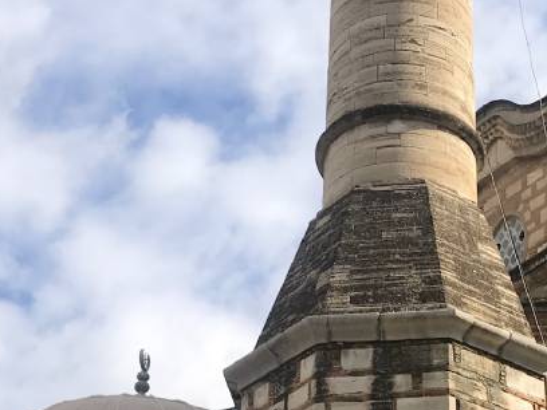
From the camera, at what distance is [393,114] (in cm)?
841

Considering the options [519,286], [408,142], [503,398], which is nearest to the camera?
[503,398]

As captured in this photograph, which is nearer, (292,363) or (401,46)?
(292,363)

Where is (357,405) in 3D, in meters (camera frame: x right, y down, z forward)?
(0.40, 0.96, 6.87)

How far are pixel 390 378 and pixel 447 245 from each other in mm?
1003

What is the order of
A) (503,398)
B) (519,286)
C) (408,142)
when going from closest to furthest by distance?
1. (503,398)
2. (408,142)
3. (519,286)

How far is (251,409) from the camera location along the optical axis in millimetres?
7452

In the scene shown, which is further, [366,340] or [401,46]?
[401,46]

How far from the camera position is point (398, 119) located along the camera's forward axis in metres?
8.39

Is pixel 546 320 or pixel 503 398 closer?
pixel 503 398

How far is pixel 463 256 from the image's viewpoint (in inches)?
302

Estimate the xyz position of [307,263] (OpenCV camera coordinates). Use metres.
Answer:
(0.19, 0.32, 7.92)

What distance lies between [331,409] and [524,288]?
11.9 ft

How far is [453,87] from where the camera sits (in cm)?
867

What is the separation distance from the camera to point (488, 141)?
1284 cm

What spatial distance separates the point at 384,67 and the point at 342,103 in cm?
33

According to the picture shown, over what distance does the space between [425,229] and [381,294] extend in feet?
1.96

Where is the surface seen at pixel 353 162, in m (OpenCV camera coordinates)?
(0.46, -0.25, 8.37)

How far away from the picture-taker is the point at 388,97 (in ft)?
27.7

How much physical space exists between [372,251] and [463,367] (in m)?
0.98

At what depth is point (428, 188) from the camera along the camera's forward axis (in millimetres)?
8092

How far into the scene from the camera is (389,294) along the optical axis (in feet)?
23.9

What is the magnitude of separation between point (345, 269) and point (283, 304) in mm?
409
